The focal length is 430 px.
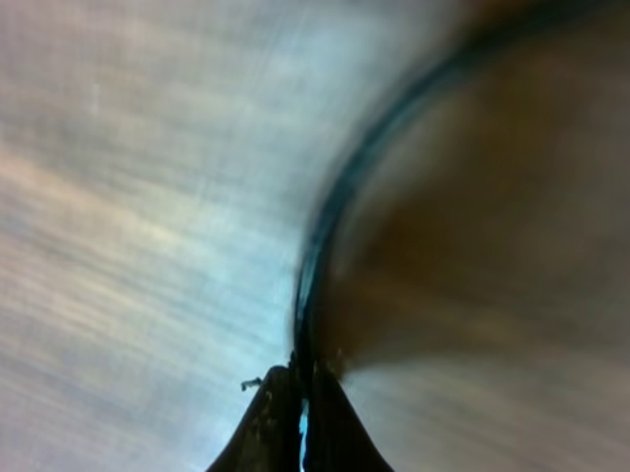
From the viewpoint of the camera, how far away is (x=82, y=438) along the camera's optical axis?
0.487ft

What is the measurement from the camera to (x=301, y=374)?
9.3 centimetres

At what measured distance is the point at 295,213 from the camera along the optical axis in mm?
85

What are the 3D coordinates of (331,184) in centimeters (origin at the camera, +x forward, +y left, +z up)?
(8.0, -0.3, 1.0)

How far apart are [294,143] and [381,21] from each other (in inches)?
0.97

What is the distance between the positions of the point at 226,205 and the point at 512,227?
55 mm

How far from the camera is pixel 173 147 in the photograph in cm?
8.4

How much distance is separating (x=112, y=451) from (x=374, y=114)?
14.8cm

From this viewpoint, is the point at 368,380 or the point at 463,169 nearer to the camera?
the point at 463,169

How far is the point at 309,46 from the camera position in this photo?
6.9 cm

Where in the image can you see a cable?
[327,223]

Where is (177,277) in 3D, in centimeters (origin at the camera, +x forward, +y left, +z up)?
(10.0, 3.2, -1.0)

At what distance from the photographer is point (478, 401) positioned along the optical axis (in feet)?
0.320

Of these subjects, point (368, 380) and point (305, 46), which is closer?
point (305, 46)

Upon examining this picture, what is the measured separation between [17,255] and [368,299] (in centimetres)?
9.1

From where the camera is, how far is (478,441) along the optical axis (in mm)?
104

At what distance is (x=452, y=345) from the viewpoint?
9.1 centimetres

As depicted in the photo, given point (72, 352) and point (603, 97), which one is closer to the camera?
point (603, 97)
